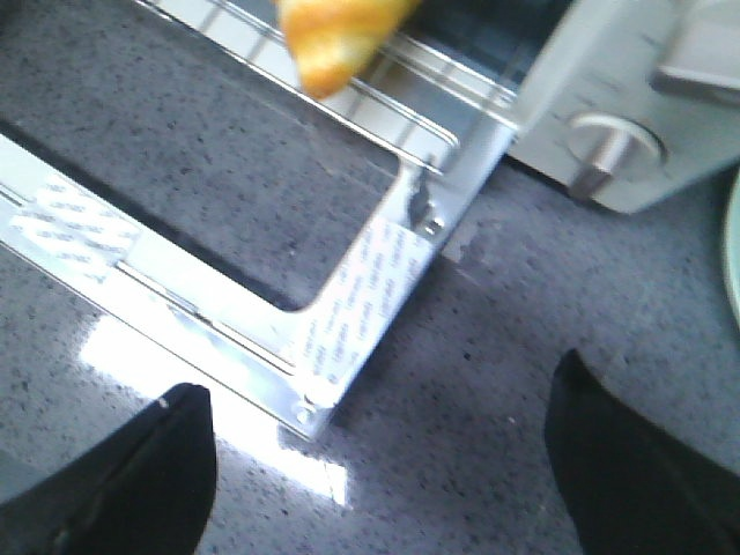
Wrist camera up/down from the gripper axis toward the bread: up
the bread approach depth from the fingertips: 11.3 cm
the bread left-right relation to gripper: left
